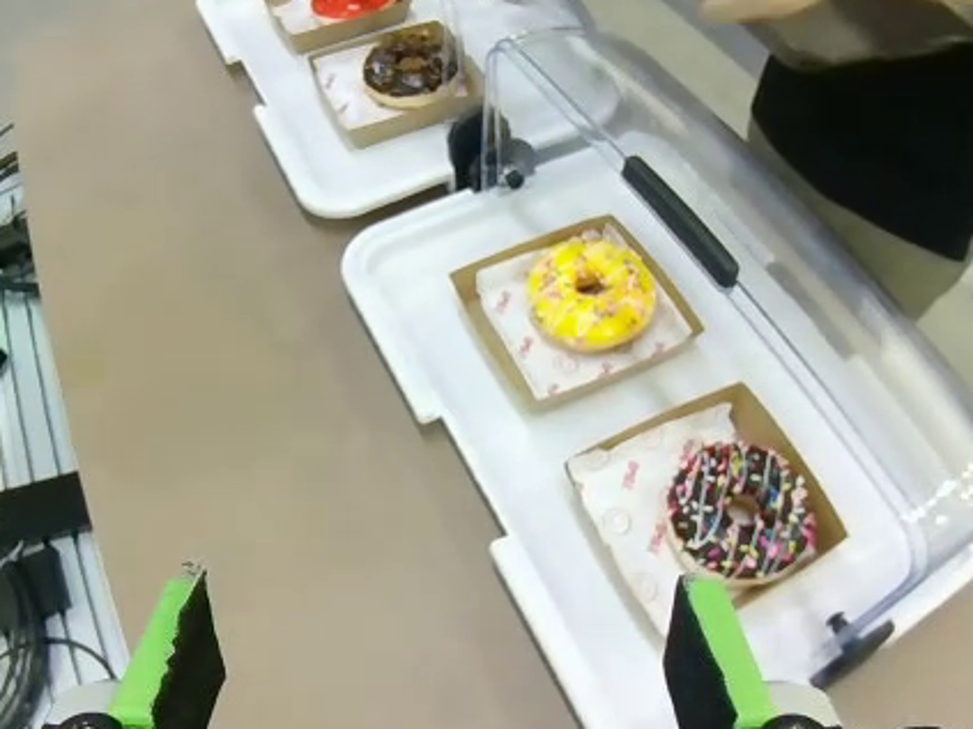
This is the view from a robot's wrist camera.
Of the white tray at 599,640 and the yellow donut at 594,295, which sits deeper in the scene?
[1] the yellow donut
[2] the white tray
1

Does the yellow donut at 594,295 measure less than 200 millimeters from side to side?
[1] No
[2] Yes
2

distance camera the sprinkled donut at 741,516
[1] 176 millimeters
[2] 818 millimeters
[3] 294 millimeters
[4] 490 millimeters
4

